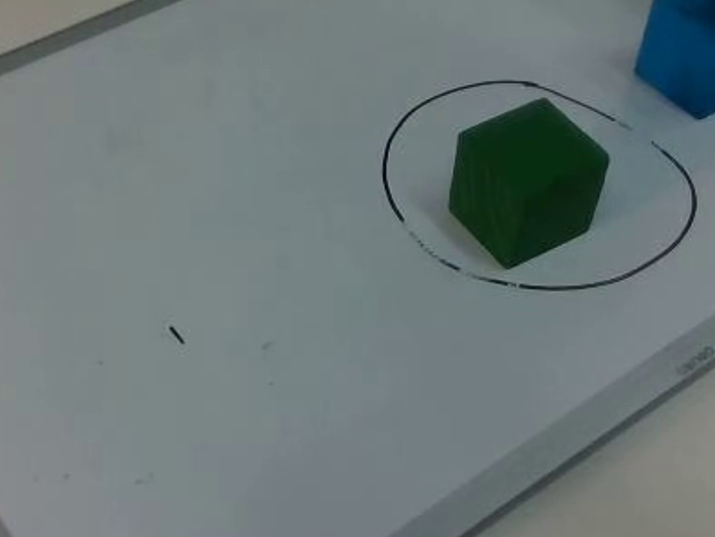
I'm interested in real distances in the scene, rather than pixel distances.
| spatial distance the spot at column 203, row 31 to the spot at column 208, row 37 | 0.6 cm |
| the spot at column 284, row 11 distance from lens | 67.0 cm |
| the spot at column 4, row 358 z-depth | 48.5 cm |
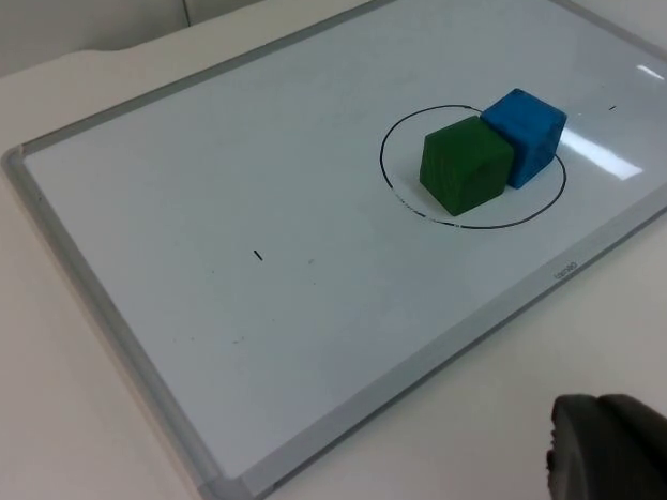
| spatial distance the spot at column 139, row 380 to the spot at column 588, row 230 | 34.7 cm |
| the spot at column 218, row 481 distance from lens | 38.6 cm |
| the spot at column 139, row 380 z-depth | 43.2 cm |
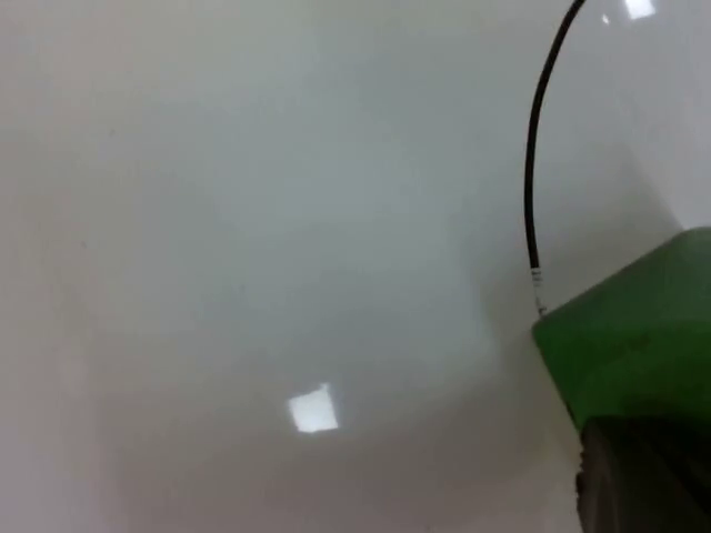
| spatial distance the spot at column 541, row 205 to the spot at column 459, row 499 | 6.6 cm |
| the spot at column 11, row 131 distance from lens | 12.0 cm |
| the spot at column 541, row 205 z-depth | 15.4 cm |
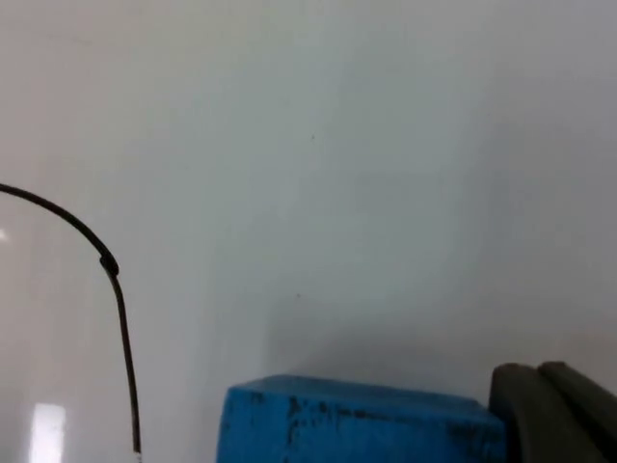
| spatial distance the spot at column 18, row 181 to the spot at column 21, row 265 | 2.6 cm |
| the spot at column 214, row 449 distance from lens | 15.5 cm |
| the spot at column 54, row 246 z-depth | 17.5 cm |
